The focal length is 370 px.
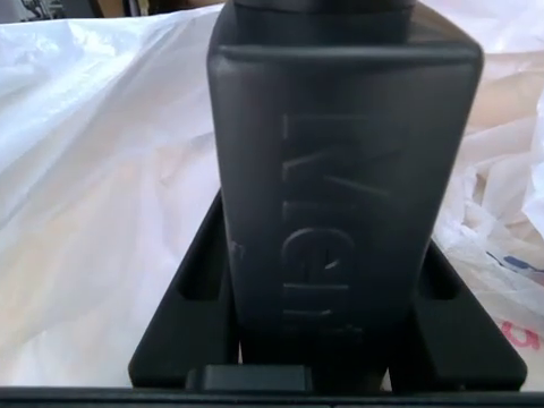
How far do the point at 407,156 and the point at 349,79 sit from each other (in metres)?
0.015

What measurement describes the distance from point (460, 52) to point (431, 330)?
2.00 inches

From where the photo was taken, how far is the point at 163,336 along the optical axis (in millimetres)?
70

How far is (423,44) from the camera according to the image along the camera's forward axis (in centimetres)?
4.7

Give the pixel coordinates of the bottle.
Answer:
(342,170)

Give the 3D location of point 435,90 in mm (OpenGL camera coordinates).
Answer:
(22, 15, -50)

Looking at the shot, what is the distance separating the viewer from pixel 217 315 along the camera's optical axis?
7.4cm

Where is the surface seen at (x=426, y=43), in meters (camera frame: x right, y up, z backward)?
(0.020, 0.021, -0.047)

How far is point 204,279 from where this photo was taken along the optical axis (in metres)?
0.084

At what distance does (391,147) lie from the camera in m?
0.055

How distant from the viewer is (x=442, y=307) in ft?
0.249

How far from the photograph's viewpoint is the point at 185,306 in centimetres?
7.6

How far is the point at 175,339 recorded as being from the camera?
0.227ft
